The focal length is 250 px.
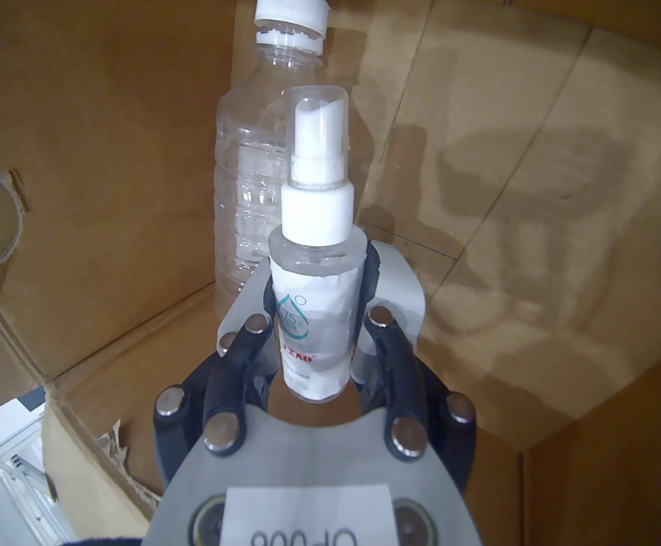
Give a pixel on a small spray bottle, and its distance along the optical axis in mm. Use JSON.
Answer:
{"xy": [315, 227], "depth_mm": 88}

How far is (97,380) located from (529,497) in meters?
0.284

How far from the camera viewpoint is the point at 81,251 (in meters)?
0.129

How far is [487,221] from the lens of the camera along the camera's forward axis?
0.116 metres

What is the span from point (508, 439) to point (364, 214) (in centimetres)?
18.6

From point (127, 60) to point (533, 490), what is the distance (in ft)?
1.080

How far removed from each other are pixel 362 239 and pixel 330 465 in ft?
0.245

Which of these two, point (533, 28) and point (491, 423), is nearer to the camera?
point (533, 28)

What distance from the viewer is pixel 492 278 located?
4.95 inches

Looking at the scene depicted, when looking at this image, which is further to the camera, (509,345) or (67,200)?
(509,345)

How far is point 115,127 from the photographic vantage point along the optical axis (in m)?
0.118

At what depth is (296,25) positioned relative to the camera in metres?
0.089

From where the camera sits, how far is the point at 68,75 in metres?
0.092

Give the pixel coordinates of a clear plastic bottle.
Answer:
(247, 170)

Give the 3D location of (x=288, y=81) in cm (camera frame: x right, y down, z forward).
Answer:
(-1.5, -7.8, 10.4)

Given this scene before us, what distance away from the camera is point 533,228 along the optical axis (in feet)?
0.353

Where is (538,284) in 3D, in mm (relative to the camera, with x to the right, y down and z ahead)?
(106, 10, 116)

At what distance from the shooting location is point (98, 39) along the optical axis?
94mm

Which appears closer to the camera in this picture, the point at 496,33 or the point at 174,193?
the point at 496,33
